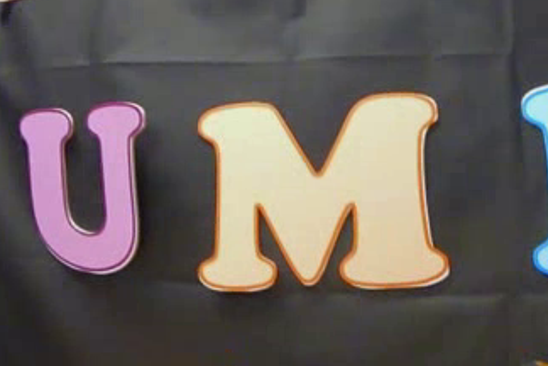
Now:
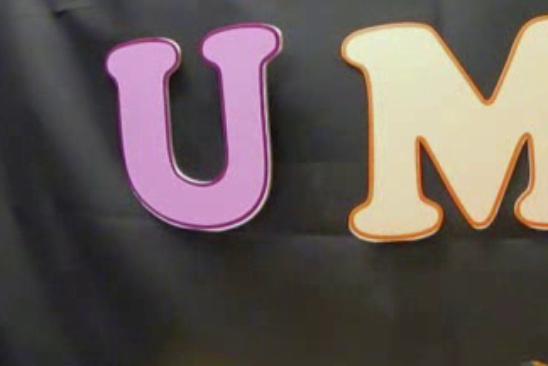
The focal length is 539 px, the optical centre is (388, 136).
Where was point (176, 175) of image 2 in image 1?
[71, 226]
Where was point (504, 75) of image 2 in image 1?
[334, 151]
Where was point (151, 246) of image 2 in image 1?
[55, 285]
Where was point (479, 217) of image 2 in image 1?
[308, 275]
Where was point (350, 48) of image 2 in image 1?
[205, 125]
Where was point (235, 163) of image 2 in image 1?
[112, 219]
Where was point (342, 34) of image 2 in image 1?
[199, 112]
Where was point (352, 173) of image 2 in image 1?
[202, 232]
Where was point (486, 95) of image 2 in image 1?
[317, 169]
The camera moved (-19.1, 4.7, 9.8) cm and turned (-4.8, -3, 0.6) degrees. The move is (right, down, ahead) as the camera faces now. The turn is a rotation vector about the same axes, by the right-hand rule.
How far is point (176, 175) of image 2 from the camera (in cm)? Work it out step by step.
In image 1: (71, 226)
Lens distortion: too large to triangulate
Estimated depth ≈ 72.8 cm
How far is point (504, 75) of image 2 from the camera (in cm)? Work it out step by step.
In image 1: (334, 151)
Lens distortion: too large to triangulate
Estimated depth ≈ 69.7 cm
